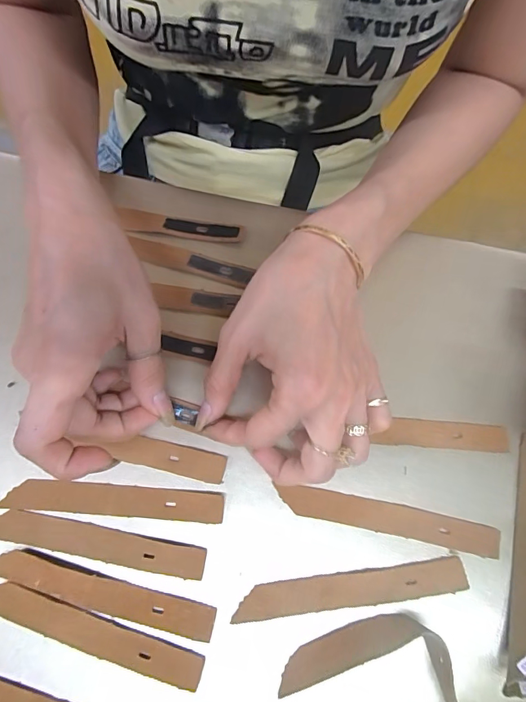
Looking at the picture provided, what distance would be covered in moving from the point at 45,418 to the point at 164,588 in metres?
0.11

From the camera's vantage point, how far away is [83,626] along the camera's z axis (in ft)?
0.65

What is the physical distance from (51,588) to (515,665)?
242 mm

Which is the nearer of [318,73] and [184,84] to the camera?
[318,73]

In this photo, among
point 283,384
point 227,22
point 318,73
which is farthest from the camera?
point 318,73

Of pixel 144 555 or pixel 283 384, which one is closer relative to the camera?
pixel 283 384

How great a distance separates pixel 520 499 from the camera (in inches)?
9.11

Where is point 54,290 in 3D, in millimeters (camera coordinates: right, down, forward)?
(-95, -27, 180)

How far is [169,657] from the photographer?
0.19 meters

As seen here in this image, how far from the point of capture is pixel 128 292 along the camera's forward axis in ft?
0.65

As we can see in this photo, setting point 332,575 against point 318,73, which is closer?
point 332,575

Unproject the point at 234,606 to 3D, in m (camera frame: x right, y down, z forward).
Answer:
(-0.015, 0.137, 0.205)

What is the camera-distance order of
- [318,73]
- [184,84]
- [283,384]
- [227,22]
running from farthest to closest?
[184,84]
[318,73]
[227,22]
[283,384]

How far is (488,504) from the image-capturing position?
0.752 feet

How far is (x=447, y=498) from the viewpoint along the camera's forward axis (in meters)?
0.23

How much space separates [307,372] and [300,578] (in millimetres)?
118

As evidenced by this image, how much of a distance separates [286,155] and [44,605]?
1.168 feet

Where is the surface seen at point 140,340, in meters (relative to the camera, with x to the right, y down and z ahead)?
(-0.065, -0.005, 0.208)

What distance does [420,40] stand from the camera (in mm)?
213

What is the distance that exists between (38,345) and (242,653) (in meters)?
0.18

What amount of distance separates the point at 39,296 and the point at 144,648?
7.22 inches

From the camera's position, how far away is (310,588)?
210 mm

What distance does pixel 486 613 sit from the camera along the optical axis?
20.9 cm
